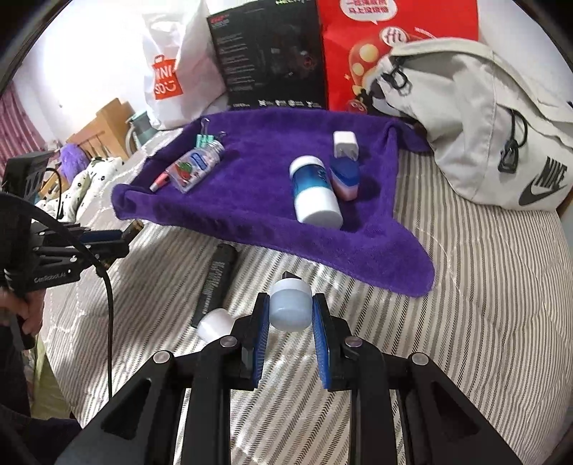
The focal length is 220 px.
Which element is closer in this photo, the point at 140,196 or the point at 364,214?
the point at 364,214

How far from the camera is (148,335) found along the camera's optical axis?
0.16m

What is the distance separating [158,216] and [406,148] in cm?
33.0

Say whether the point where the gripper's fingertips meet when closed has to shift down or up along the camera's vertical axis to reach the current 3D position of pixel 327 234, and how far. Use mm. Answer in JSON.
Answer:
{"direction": "up", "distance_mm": 43}

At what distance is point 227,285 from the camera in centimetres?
17.7

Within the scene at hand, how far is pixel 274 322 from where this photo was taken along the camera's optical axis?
0.11 meters

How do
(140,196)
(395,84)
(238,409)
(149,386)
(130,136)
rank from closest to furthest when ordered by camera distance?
(149,386)
(238,409)
(395,84)
(140,196)
(130,136)

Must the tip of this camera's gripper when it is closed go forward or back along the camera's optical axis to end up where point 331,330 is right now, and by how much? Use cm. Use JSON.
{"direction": "back", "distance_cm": 4.5}

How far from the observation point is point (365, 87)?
0.25m

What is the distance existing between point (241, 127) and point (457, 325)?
0.38 m

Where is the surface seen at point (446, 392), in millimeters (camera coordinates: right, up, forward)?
(49, -48, 45)

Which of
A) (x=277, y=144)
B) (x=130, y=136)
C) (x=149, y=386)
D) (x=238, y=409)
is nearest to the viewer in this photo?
(x=149, y=386)

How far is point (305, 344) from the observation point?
0.15 m

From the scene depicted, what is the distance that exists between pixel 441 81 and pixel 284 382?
0.31 metres

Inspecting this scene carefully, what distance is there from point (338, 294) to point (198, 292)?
0.394 feet

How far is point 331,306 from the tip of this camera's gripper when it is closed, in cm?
4.4

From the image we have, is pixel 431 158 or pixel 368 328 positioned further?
pixel 431 158

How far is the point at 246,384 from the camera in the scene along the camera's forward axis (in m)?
0.06

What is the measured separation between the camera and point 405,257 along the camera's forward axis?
0.468ft

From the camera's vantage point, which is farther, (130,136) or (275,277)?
(130,136)

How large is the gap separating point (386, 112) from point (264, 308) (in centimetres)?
32.3

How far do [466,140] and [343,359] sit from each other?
0.23 m

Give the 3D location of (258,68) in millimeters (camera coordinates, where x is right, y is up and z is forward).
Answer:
(-59, 313, 300)

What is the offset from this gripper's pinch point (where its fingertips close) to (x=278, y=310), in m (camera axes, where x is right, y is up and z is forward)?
(-0.008, 0.004, -0.025)

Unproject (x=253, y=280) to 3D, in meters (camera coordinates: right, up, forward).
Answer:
(-0.031, -0.031, 0.181)

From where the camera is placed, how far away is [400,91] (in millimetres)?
177

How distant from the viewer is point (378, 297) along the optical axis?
0.515 feet
